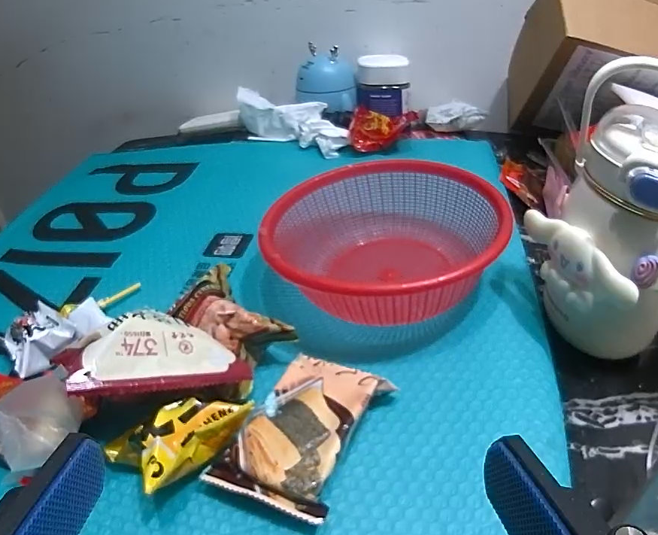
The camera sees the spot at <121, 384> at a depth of 20.1 centimeters.
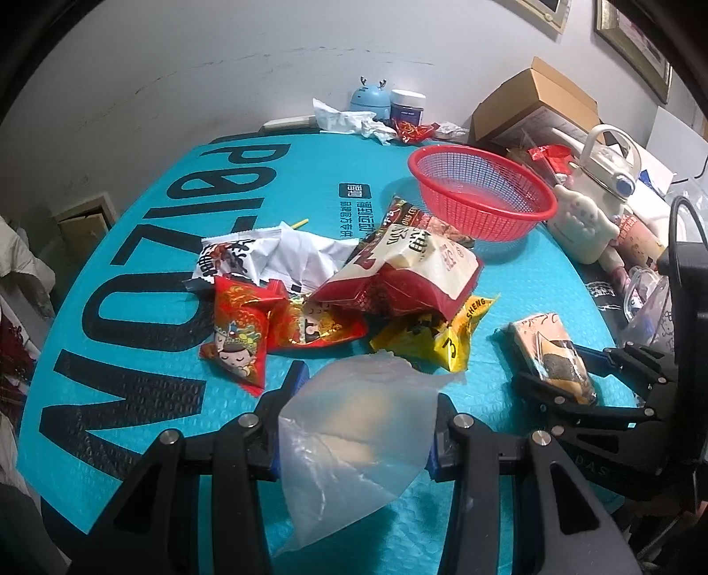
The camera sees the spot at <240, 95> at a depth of 43.5 centimeters.
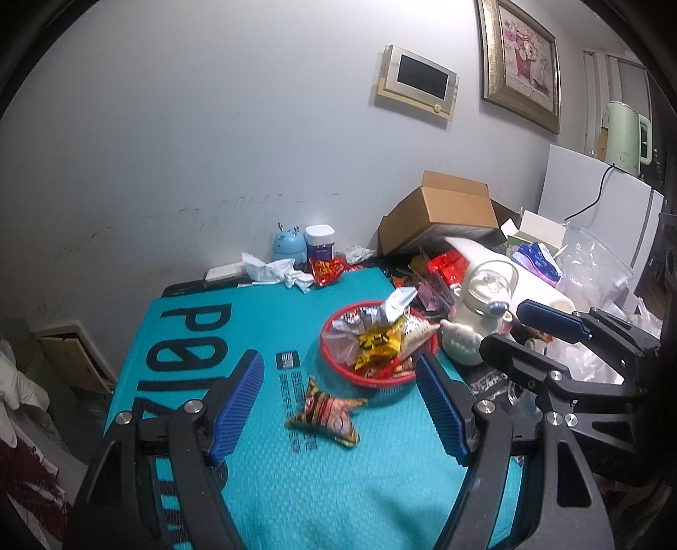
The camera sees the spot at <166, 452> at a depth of 5.9 centimeters.
